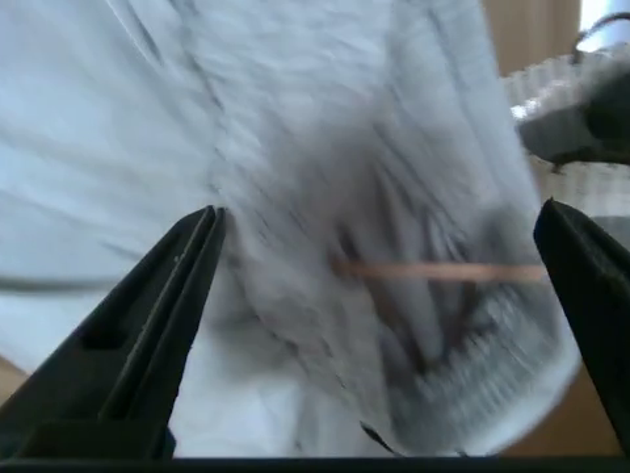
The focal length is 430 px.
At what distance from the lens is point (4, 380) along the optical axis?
3.071ft

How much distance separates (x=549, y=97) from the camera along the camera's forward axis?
907 mm

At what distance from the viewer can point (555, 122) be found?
94.3 centimetres

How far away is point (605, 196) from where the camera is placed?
71.5cm

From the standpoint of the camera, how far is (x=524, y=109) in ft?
3.002

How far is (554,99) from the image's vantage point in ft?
2.978
